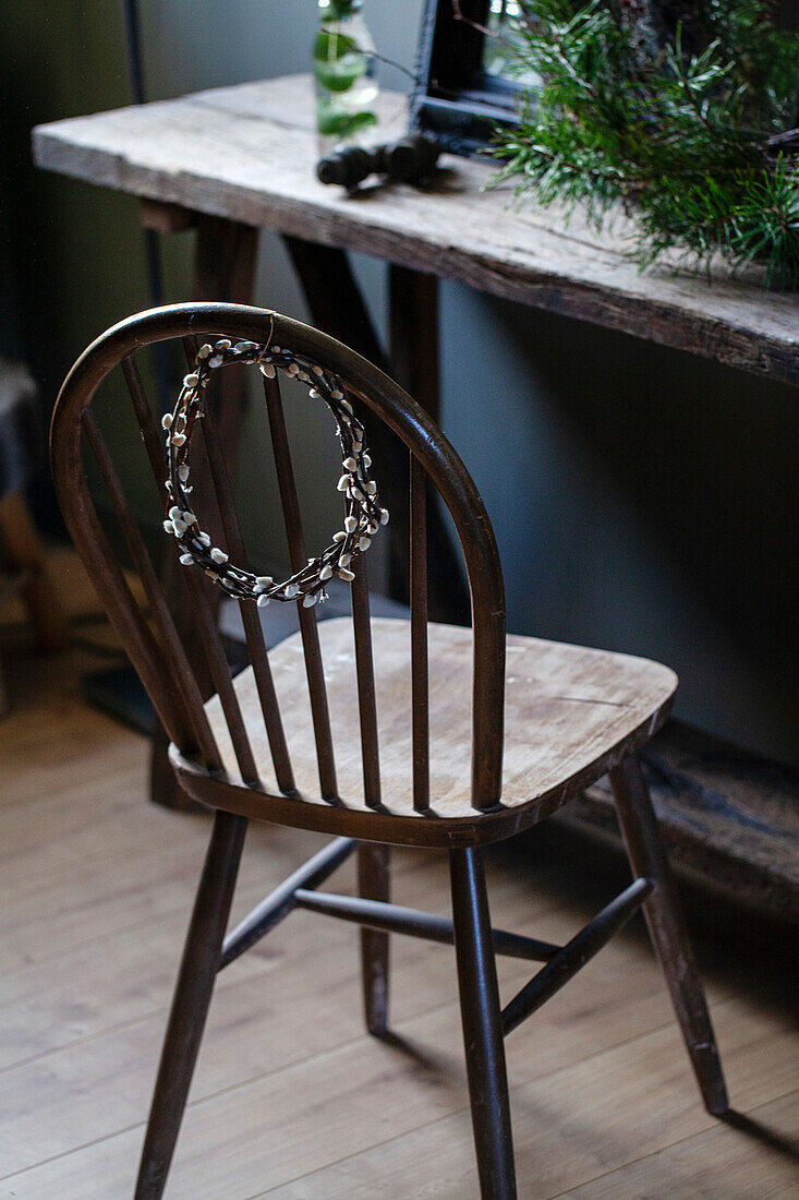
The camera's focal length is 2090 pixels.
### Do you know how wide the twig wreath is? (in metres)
0.22

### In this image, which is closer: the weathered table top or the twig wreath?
twig wreath

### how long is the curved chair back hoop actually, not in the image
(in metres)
0.48

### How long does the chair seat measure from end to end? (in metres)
0.46

